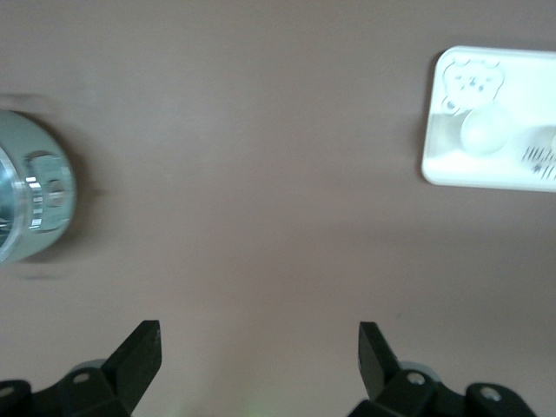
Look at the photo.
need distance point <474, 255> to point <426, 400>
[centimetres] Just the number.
60.9

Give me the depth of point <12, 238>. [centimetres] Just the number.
46.3

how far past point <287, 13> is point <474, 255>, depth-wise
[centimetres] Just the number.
8.3

